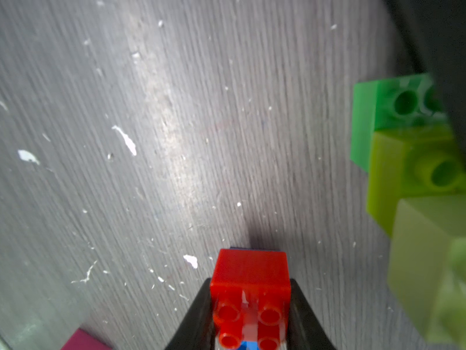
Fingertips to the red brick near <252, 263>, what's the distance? That's about 0.016 m.
